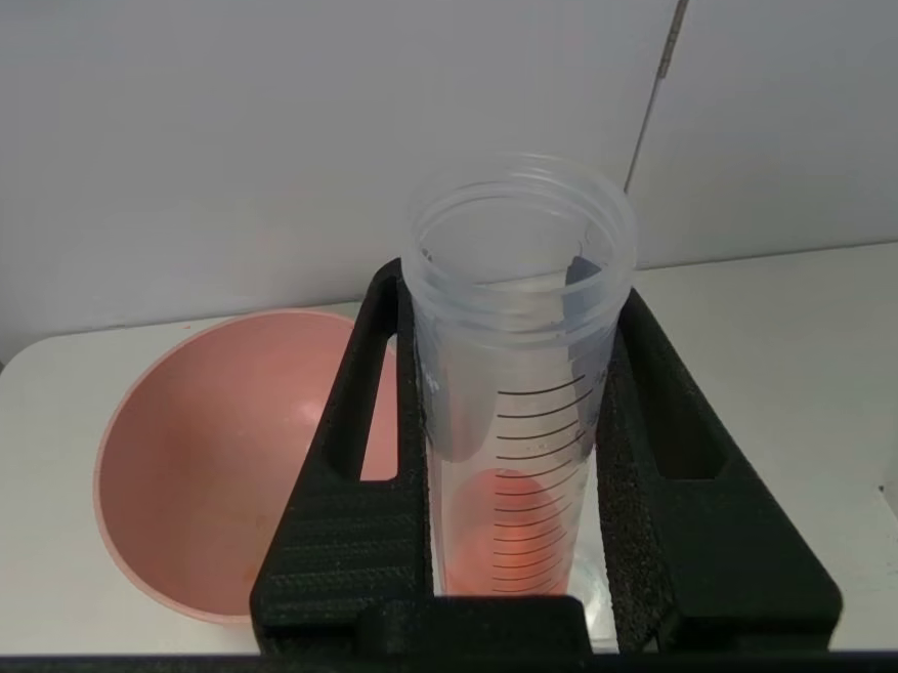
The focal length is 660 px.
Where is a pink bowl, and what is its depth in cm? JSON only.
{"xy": [218, 415], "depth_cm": 34.6}
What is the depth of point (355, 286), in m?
0.431
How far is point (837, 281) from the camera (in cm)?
46.5
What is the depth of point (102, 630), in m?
0.313
